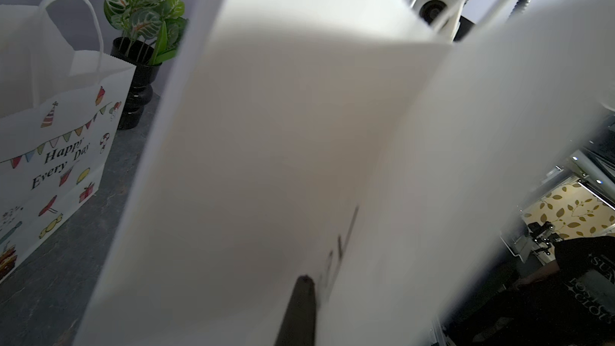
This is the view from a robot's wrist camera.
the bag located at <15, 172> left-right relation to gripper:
left
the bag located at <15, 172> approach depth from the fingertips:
154 mm
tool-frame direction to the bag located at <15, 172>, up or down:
down
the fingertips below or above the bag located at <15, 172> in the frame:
below
